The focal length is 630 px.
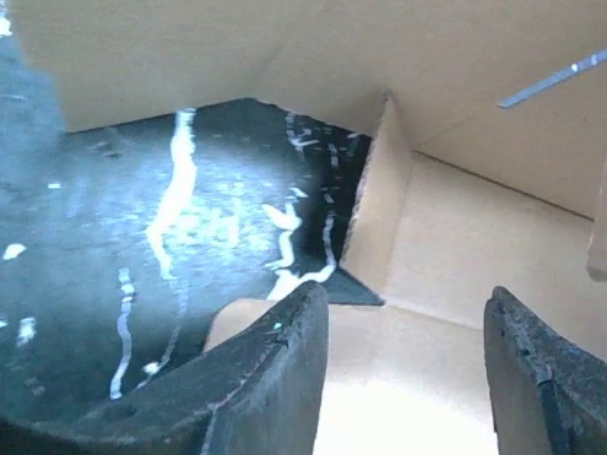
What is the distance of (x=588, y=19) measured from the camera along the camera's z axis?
12.4 centimetres

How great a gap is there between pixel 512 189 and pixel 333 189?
0.078 meters

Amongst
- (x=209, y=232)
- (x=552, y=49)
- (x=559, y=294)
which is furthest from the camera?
(x=559, y=294)

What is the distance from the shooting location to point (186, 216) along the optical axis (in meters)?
0.216

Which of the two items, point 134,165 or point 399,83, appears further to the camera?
point 134,165

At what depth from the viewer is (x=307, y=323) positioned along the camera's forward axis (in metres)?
0.125

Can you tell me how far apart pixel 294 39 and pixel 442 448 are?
15.6 centimetres

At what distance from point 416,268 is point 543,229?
6.2cm

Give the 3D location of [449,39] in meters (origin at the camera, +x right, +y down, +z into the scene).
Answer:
(0.036, -0.046, 0.150)

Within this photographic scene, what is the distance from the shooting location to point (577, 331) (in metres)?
0.252

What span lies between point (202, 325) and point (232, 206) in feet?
0.133

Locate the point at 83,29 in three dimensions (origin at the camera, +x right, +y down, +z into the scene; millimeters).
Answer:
(-50, -46, 155)

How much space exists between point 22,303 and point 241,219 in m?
0.069

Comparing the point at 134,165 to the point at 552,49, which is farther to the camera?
the point at 134,165

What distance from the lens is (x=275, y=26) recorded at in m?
0.163

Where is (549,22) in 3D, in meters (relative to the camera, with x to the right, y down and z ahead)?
(0.054, -0.045, 0.130)

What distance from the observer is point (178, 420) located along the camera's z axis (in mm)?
74

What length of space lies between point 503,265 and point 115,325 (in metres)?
0.144

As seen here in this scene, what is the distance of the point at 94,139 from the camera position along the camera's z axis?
0.211 meters

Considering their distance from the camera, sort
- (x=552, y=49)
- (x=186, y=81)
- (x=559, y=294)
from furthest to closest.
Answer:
(x=559, y=294), (x=186, y=81), (x=552, y=49)

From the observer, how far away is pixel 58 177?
20.7cm

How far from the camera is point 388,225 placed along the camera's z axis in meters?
0.228

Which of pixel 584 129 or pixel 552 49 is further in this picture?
pixel 584 129
